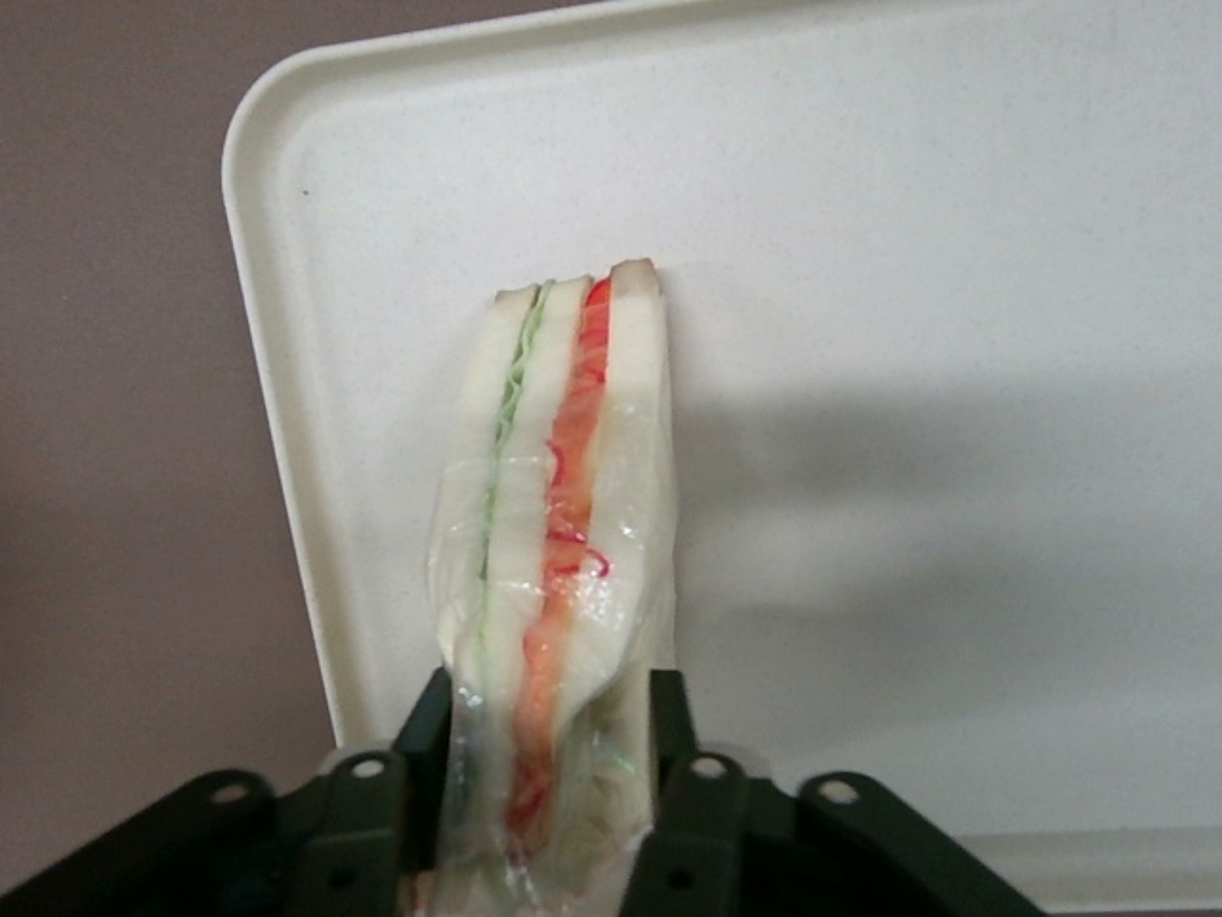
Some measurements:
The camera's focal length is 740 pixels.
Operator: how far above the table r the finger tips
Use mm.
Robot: 65
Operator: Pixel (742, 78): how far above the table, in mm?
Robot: 0
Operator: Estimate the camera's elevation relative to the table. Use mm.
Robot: 212
